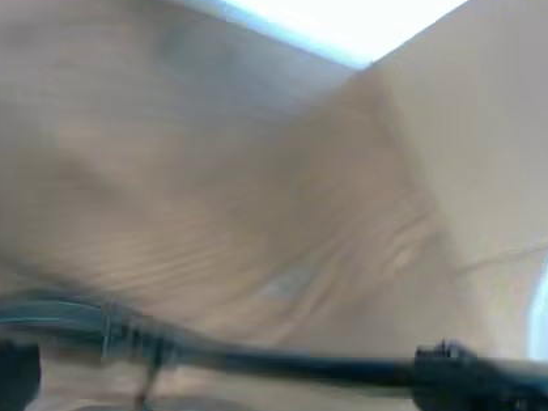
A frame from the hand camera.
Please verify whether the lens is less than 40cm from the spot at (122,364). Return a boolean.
true
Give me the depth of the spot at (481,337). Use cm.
73.4
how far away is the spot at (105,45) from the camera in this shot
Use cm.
31.0
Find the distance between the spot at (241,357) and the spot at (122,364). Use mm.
97
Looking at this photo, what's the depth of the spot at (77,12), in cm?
30.1
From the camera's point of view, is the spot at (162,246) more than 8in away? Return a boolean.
true
